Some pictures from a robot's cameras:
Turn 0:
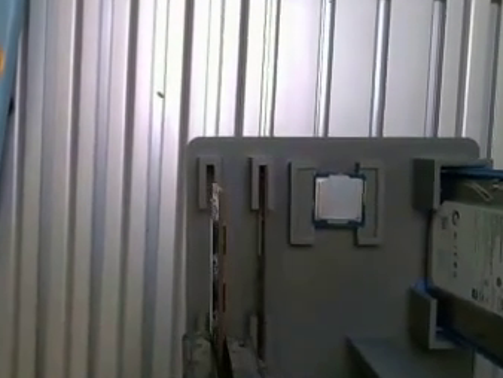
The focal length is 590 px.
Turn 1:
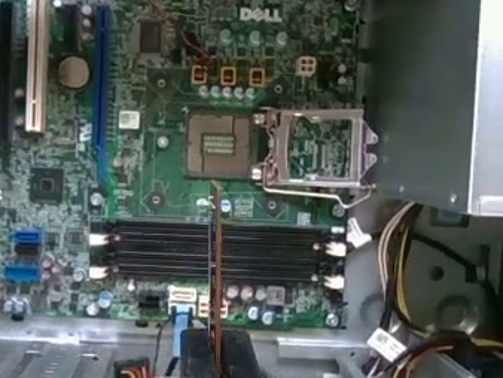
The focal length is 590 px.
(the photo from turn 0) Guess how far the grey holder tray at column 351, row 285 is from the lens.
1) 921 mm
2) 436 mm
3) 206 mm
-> 2
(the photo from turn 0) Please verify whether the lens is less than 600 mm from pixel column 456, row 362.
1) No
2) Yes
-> 2
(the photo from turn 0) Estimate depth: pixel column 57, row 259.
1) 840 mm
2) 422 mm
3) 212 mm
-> 2
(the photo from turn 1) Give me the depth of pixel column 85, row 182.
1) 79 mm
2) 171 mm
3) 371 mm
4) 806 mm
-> 3
